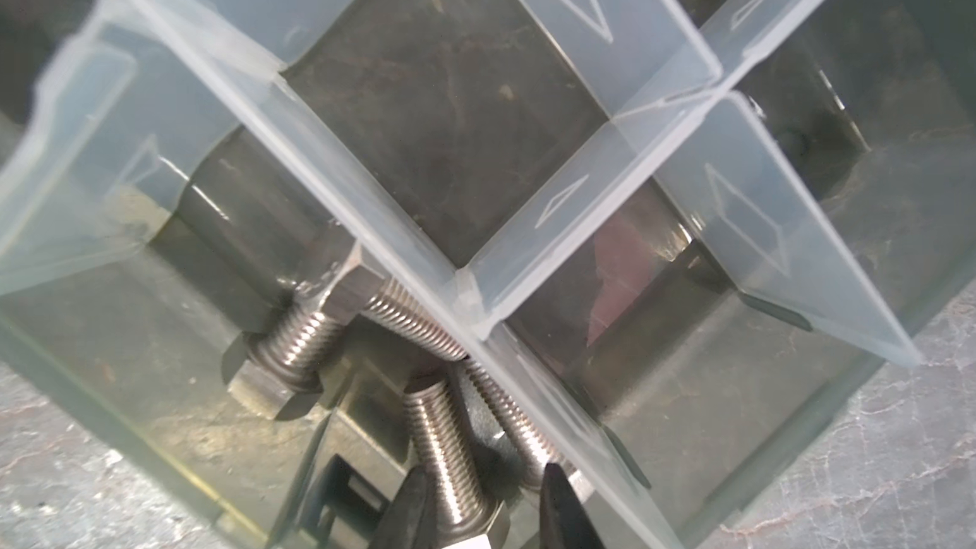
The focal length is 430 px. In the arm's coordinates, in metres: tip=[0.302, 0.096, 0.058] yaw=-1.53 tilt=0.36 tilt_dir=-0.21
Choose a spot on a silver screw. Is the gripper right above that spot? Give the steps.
Silver screw: at (475, 521)
Going straight down, the gripper lands at: (472, 410)
Gap right in the image ≈ 0.000 m
Gap up in the image ≈ -0.023 m
Image right, in the arm's axes = (cos(yaw), sin(yaw)) = (cos(-1.53), sin(-1.53)) = (0.041, -0.999)
Image up, in the arm's axes = (-sin(yaw), cos(yaw)) = (0.999, 0.041)
Move = gap right · image right + gap up · image up = 0.000 · (0.041, -0.999) + (-0.023) · (0.999, 0.041) = (-0.023, -0.001) m
Target = tip + move = (0.302, 0.096) + (-0.023, -0.001) = (0.279, 0.095) m
Length of the move = √((-0.023)² + (-0.001)²) = 0.023 m
Lined up (within 0.02 m)? 0.023 ≥ 0.02, so no
